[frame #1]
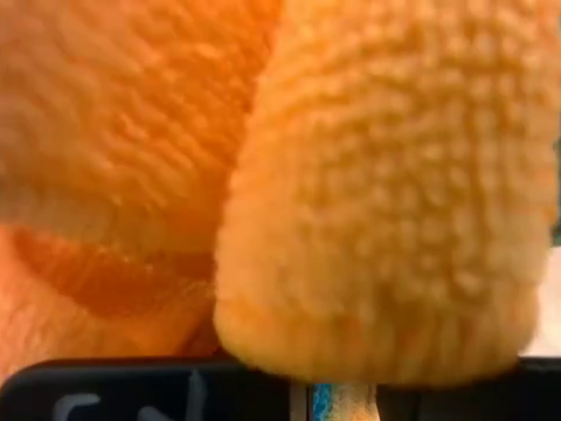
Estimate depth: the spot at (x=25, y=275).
roughly 93mm
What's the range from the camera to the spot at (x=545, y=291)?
roughly 197mm
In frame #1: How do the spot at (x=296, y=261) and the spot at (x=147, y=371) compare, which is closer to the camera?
the spot at (x=147, y=371)
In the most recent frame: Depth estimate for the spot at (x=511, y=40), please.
roughly 55mm
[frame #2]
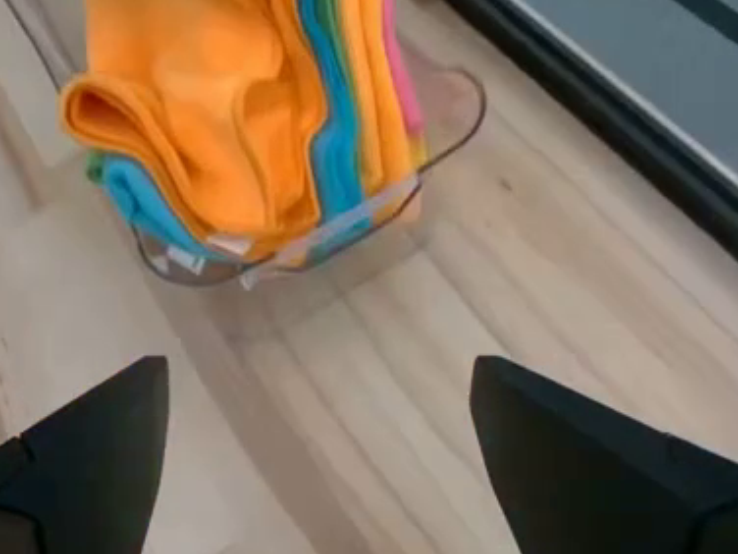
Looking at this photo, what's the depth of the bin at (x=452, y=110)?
roughly 433mm
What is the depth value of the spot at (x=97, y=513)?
roughly 69mm
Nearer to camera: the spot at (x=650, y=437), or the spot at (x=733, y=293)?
the spot at (x=650, y=437)
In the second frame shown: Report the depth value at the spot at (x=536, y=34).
roughly 438mm
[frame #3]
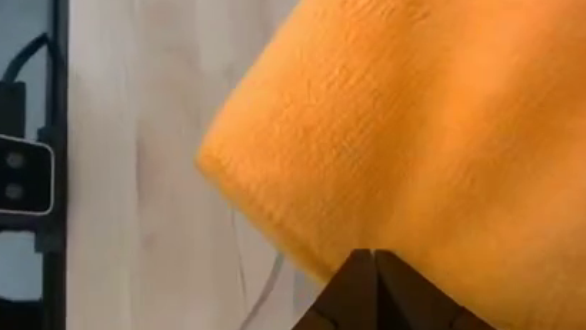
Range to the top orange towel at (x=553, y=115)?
roughly 118mm
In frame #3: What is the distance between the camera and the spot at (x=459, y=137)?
roughly 122mm
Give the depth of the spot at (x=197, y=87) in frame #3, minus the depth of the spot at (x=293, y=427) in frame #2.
-78mm
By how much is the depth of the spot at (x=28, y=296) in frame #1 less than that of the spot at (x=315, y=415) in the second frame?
255mm
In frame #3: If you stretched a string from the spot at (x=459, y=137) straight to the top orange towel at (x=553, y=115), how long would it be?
roughly 26mm
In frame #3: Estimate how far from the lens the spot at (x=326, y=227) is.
roughly 124mm
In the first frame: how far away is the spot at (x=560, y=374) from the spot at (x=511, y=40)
roughly 48mm
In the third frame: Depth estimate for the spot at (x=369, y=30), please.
roughly 126mm
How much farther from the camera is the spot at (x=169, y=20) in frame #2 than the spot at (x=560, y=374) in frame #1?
252mm
